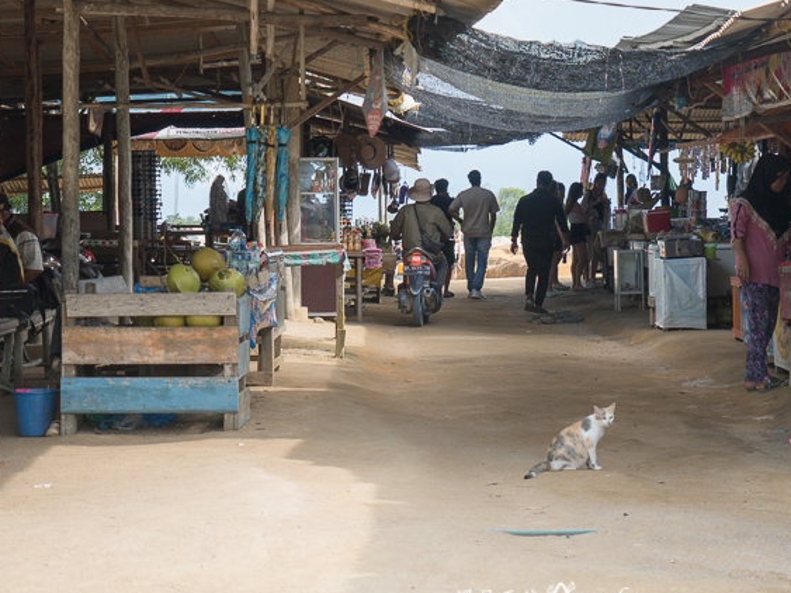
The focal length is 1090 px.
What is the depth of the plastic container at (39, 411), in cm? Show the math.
Edges: (36, 387), (36, 436)
True span ≈ 31.0 cm
Apparent span = 436 − 387 = 49 px
Depth = focal length × true span / apparent span = 1090 × 31.0 / 49 = 689.6 cm
